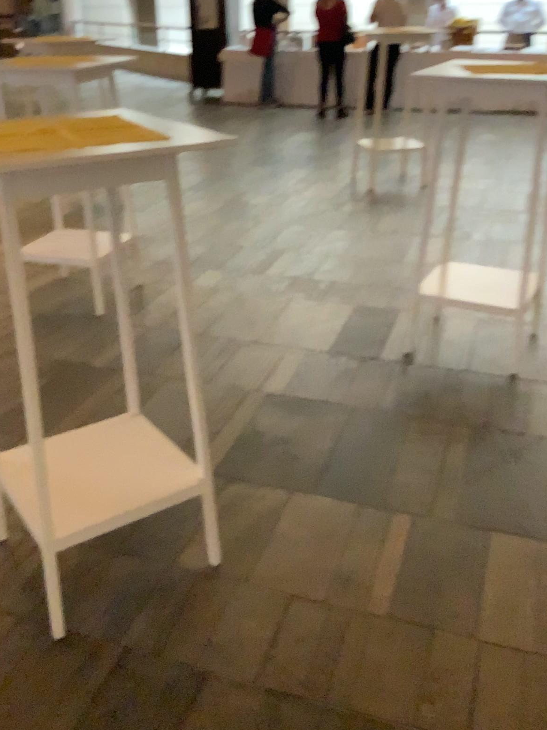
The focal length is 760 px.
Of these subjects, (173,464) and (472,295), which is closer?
(173,464)

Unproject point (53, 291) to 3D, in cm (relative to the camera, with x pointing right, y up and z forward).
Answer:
(-120, 40, 411)

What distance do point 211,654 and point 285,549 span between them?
0.44 m

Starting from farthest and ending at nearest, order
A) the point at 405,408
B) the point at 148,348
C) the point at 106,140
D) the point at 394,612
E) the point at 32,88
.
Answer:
1. the point at 32,88
2. the point at 148,348
3. the point at 405,408
4. the point at 394,612
5. the point at 106,140

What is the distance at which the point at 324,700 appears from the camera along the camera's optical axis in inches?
69.2

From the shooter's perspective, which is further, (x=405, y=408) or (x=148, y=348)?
(x=148, y=348)

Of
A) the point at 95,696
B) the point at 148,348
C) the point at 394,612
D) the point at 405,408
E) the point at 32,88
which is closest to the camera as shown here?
the point at 95,696

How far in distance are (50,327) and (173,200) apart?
85.1 inches

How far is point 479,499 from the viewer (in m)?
2.44

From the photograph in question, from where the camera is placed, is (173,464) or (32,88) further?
(32,88)

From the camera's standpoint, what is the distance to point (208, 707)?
1.74 metres

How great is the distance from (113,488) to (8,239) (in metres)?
0.76

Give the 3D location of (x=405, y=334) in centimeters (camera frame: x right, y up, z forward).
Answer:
(62, 15, 359)

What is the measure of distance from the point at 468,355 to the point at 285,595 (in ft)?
5.56

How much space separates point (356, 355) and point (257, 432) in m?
0.78

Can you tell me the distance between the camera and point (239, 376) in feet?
10.6

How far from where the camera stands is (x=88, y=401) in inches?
115

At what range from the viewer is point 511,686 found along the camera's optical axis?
179 cm

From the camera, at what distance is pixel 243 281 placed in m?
4.24

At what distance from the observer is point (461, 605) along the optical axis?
79.7 inches

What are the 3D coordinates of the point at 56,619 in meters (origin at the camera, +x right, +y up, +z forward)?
(-0.54, -0.64, 1.91)

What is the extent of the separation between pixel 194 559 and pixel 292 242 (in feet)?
9.90

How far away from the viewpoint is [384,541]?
88.8 inches
